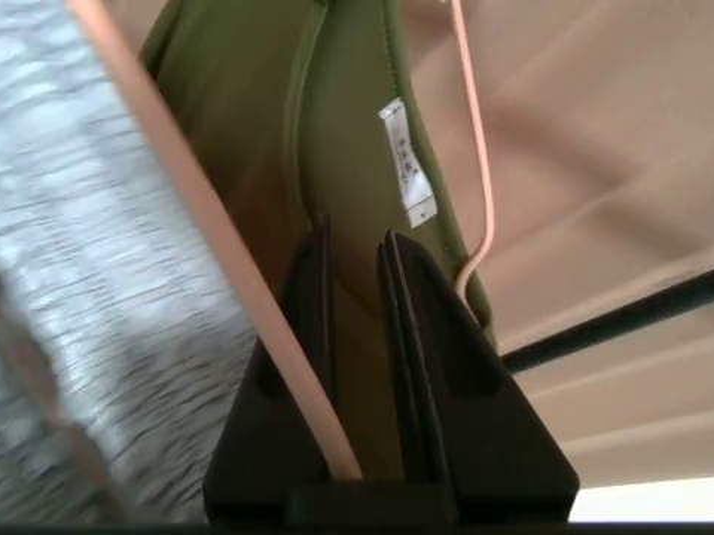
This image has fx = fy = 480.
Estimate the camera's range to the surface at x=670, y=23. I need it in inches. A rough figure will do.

It's about 16 in away.

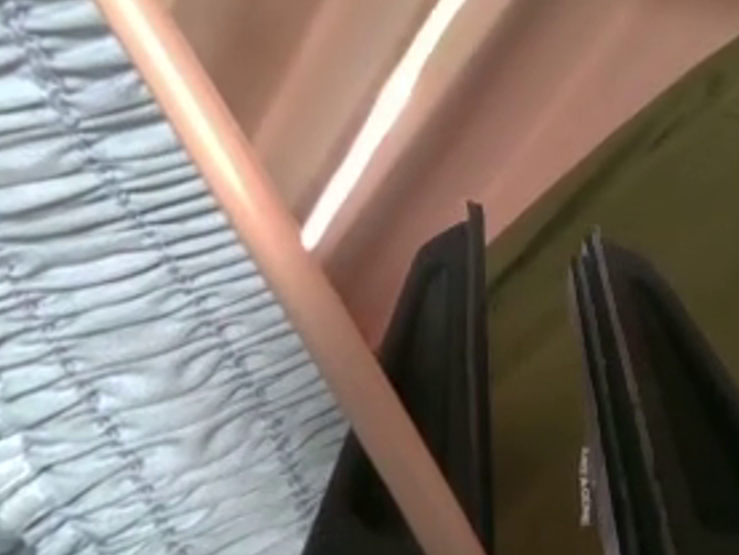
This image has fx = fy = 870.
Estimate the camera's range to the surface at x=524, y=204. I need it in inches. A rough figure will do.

It's about 29 in away.

